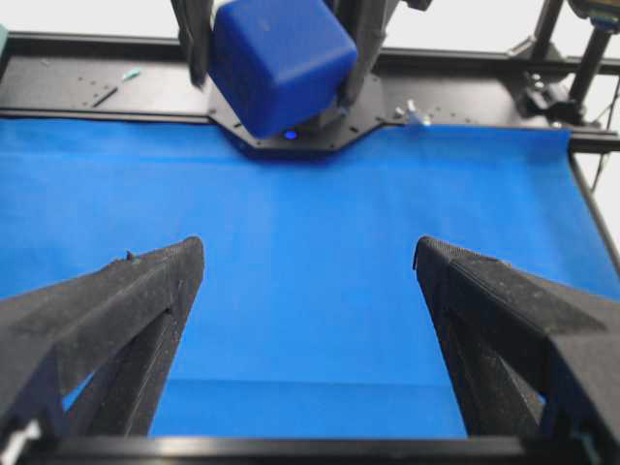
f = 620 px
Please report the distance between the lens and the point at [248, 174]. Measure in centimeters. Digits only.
64.4
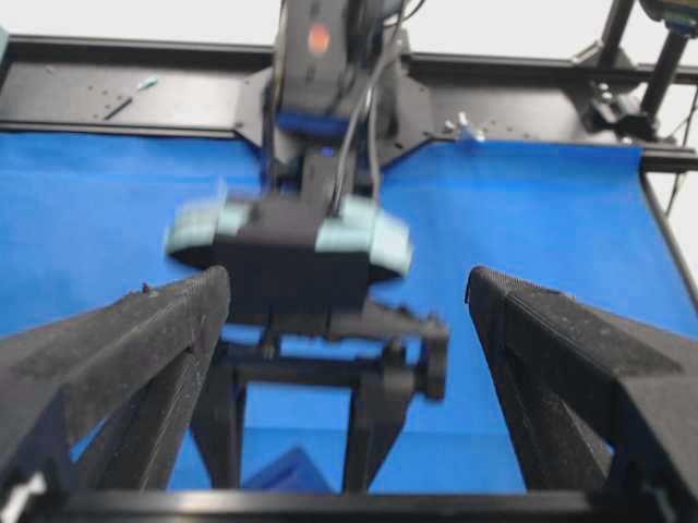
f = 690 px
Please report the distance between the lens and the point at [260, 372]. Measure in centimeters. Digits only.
29.1
